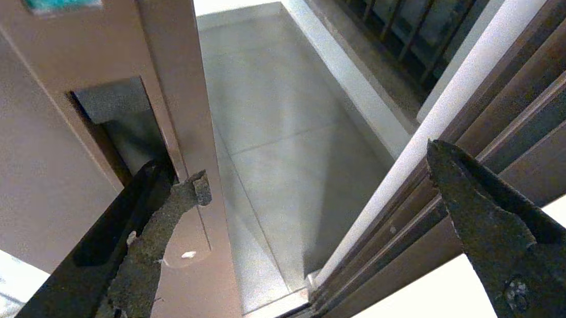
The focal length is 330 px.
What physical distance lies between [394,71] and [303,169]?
414 millimetres

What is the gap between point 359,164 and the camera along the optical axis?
3.748 ft

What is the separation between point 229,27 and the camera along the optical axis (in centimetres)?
139.4

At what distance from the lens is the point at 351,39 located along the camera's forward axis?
1.080 m

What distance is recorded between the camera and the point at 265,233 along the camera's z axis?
1.005 meters

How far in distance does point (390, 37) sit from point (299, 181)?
0.534 m

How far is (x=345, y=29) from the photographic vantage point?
1.100m

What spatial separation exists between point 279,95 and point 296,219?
48.0 centimetres

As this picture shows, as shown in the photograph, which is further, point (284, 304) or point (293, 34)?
point (293, 34)

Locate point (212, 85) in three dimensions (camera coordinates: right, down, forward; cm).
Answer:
(-26.2, -27.6, 125.1)

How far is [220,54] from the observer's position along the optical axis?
4.321 feet

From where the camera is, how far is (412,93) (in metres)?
0.974

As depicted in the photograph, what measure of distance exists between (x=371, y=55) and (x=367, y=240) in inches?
27.04

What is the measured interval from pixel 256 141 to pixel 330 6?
1.734 ft

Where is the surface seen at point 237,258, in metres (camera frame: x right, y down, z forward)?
(-0.130, 0.289, 0.958)

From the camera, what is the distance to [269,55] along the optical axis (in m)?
1.338

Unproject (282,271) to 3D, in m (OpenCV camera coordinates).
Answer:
(-0.002, 0.327, 0.960)

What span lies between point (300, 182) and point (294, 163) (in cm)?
7.1

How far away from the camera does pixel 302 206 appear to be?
1057 millimetres

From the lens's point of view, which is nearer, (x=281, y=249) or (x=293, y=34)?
(x=281, y=249)
